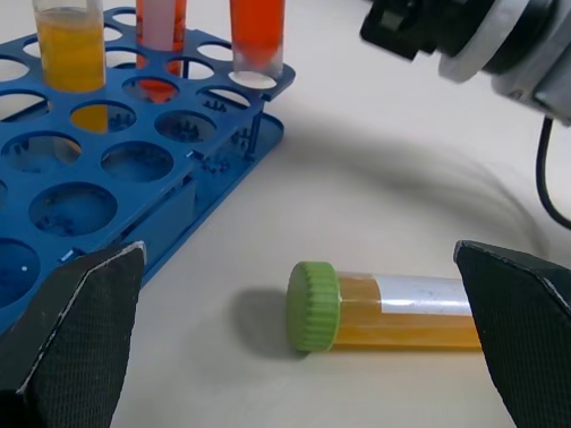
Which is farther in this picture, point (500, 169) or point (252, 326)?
point (500, 169)

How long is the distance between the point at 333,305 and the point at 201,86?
14.1 cm

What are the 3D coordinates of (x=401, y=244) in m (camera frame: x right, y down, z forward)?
(0.060, 0.016, 0.237)

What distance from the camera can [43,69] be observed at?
0.21 m

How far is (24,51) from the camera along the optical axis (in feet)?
0.74

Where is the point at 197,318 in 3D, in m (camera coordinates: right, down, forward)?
(-0.035, 0.042, 0.178)

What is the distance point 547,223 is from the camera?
280mm

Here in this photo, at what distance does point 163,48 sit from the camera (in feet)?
0.86

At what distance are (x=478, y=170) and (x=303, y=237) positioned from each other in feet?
0.51

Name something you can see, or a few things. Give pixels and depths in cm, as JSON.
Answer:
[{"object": "yellow tube", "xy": [395, 309], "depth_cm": 17.9}]

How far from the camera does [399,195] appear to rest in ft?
0.89

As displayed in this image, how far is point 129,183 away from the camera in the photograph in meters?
0.17

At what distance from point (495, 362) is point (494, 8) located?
0.15 meters

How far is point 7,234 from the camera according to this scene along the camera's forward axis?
0.14 meters

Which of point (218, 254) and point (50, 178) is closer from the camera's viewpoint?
point (50, 178)

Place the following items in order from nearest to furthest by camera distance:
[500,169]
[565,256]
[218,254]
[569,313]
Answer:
[569,313]
[218,254]
[565,256]
[500,169]

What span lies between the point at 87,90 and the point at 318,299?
15.1 cm

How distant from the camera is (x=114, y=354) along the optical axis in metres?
0.08
